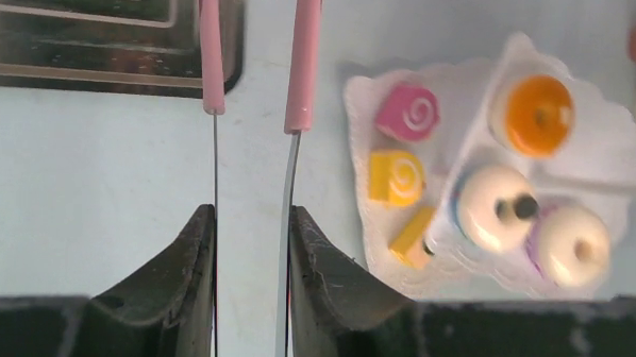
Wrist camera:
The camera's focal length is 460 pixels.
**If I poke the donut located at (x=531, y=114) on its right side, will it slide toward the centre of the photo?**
yes

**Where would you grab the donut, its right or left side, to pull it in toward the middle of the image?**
left

